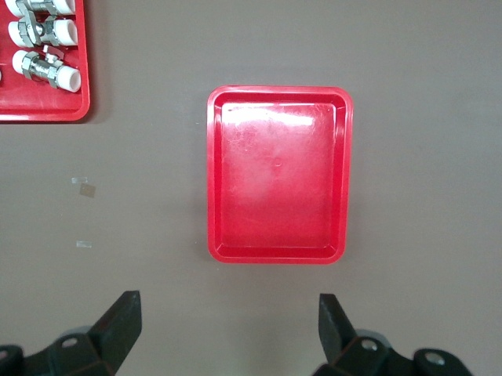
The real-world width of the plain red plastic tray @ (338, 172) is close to 10.4 inches.
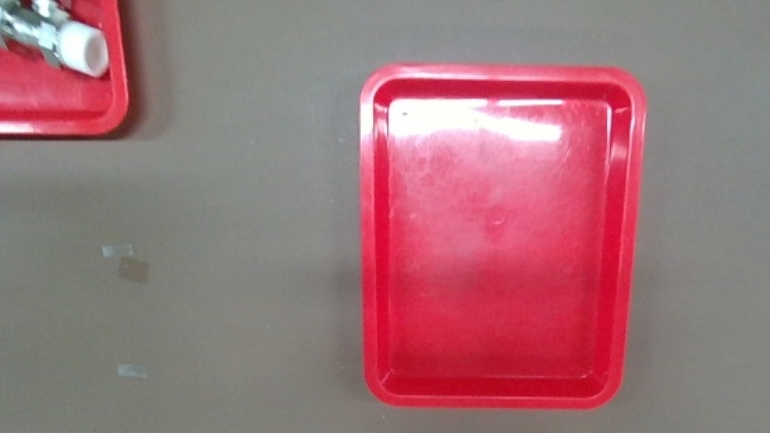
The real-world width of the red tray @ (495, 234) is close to 10.4 inches.
